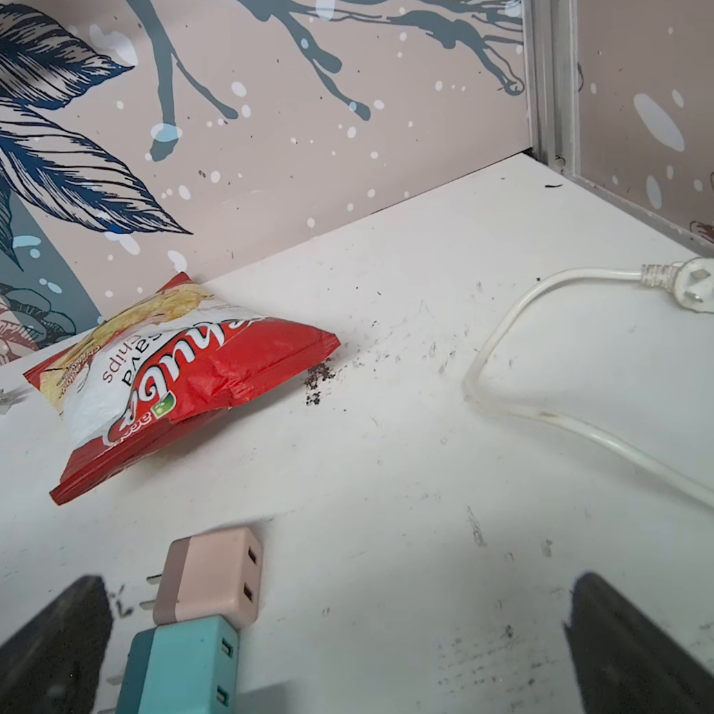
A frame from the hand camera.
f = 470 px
Q: Is the chip bag at (181,383) to the gripper's left or to its right? Tell me briefly.
A: Left, judging by the image.
Q: How far should the end effector advance along its axis to be level with the chip bag at (181,383)? Tell me briefly.
A: 18.1 centimeters forward.
